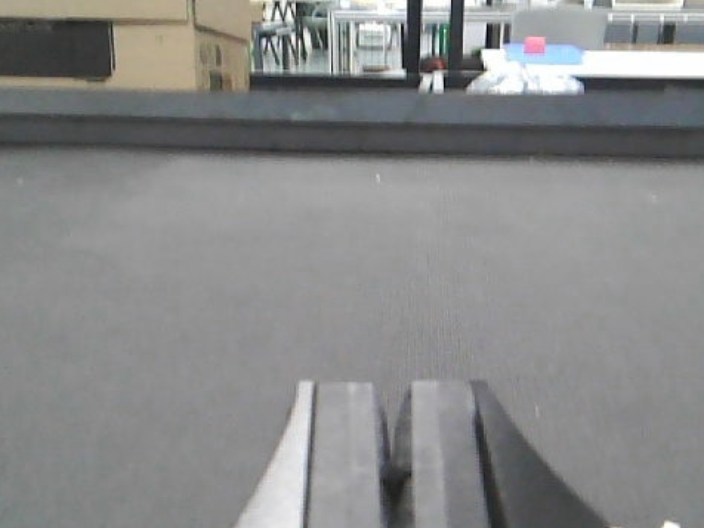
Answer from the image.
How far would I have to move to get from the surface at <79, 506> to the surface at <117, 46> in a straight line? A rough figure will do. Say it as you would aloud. seven hundred sixty millimetres
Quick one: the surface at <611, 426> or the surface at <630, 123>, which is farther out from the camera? the surface at <630, 123>
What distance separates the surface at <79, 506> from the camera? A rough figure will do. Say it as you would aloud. three hundred forty-five millimetres
